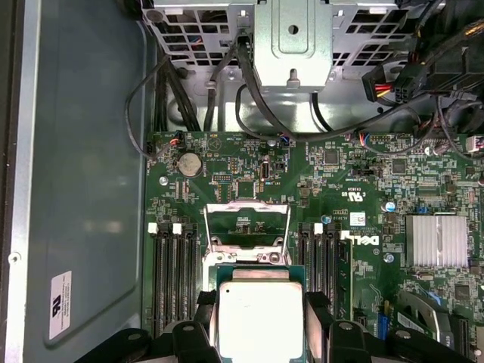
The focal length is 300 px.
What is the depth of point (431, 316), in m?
0.188
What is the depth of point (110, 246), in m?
0.207
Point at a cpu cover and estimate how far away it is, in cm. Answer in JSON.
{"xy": [247, 256], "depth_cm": 25.1}
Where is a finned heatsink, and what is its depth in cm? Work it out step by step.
Position in the image: (436, 240)
Endpoints: (436, 216), (437, 267)
Span in pixels = √((437 - 436)² + (267 - 216)²) = 51 px
Real span ≈ 4.2 cm
Distance = focal length · real span / span in pixels = 300 · 4.2 / 51 = 24.7 cm
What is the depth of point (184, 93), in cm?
27.8
